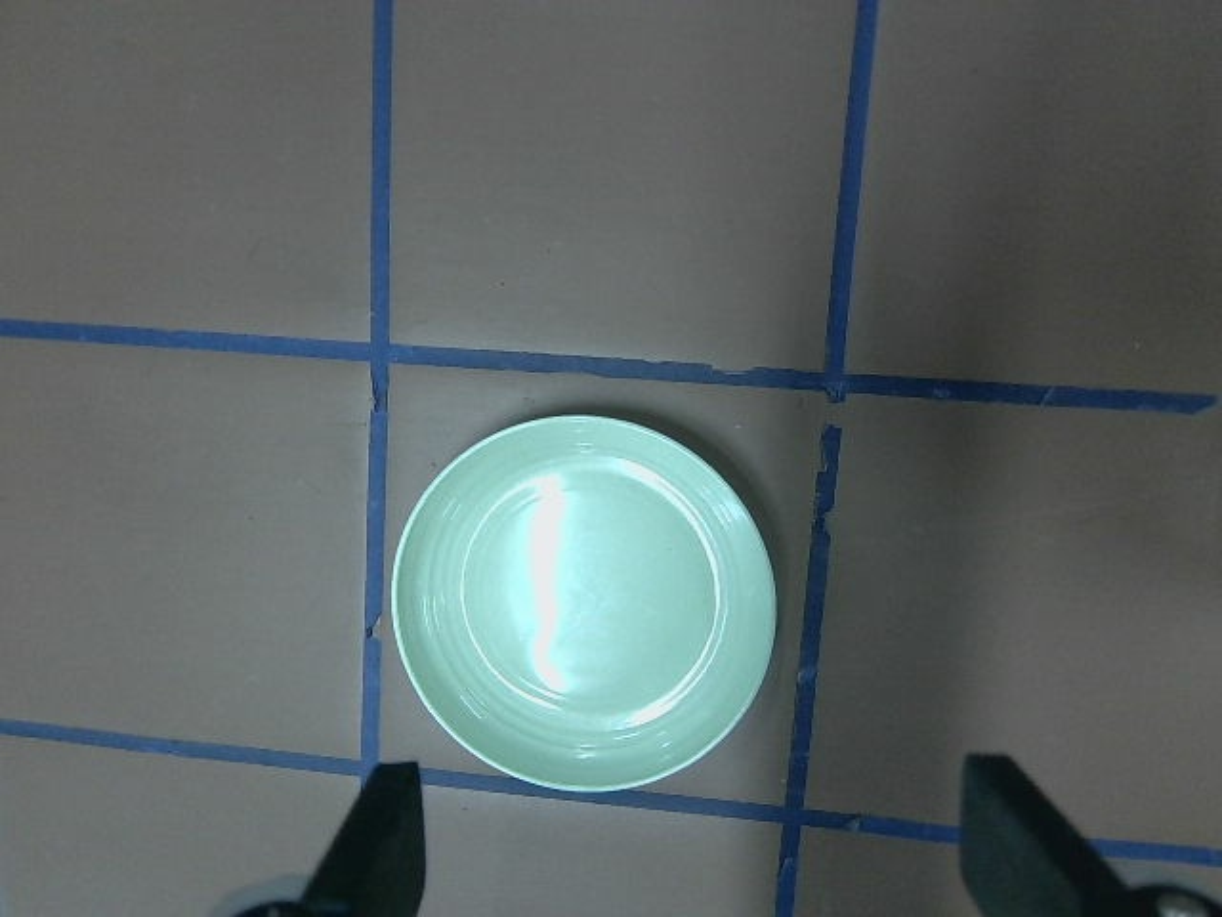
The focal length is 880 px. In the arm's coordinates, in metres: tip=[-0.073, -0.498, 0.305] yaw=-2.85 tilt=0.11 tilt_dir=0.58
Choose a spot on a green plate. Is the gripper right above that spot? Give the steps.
Green plate: pixel (583, 602)
Spot straight below the gripper: (700, 491)
Gap right in the picture ≈ -0.064 m
Gap up in the picture ≈ -0.063 m
Picture right, in the arm's axes = (cos(yaw), sin(yaw)) = (cos(-2.85), sin(-2.85)) = (-0.958, -0.287)
Picture up, in the arm's axes = (-sin(yaw), cos(yaw)) = (0.287, -0.958)
Move = gap right × picture right + gap up × picture up = -0.064 × (-0.958, -0.287) + (-0.063) × (0.287, -0.958) = (0.043, 0.079) m
Goal = tip + move = (-0.073, -0.498) + (0.043, 0.079) = (-0.030, -0.419) m
Distance to move = √(0.043² + 0.079²) = 0.090 m
Lined up (within 0.02 m)? 0.090 ≥ 0.02, so no
